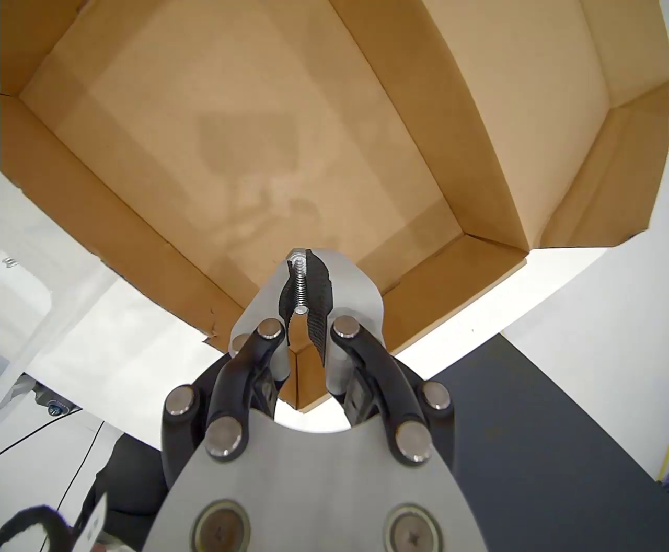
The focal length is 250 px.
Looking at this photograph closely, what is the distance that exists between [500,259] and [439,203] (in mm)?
66

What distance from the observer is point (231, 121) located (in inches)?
6.91

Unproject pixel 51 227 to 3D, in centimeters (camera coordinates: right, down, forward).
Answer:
(-21.3, -3.2, 19.0)

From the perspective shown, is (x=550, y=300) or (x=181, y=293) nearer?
(x=181, y=293)

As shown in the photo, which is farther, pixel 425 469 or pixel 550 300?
pixel 550 300

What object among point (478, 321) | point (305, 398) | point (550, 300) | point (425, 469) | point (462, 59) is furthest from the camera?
point (550, 300)

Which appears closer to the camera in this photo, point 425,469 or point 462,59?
point 425,469

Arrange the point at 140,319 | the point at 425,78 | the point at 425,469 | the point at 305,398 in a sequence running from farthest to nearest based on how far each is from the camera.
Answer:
1. the point at 140,319
2. the point at 305,398
3. the point at 425,78
4. the point at 425,469

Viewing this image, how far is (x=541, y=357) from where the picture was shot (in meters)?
1.39

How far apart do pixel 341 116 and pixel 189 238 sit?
150mm

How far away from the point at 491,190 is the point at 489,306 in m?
0.16

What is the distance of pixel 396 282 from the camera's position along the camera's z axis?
0.776 feet

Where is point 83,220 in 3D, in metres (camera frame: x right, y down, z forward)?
(-0.141, -0.028, 0.145)

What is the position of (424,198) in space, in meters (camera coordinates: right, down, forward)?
(0.087, -0.058, 0.209)

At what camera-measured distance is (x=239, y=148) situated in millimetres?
183

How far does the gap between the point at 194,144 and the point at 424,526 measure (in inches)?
8.77

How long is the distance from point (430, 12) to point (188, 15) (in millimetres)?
147

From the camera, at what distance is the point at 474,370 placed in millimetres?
823

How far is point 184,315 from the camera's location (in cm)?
16.7

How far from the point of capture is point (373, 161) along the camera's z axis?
0.19 metres

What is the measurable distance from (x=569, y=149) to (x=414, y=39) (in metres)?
0.16

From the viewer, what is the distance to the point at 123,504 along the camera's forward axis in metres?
0.70

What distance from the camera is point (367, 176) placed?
19.9 centimetres
